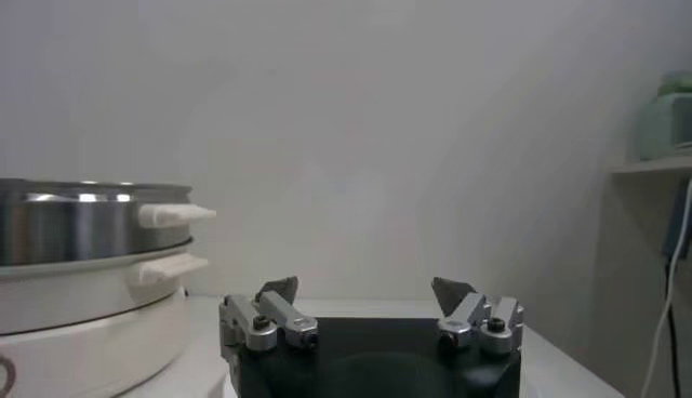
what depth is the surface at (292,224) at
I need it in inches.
About 28.8 in.
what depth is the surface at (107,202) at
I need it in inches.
About 13.3 in.
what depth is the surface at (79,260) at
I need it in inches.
About 12.5 in.
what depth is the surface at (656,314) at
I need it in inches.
About 29.6 in.
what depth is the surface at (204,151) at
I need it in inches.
About 28.8 in.
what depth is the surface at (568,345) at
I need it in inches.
About 29.4 in.
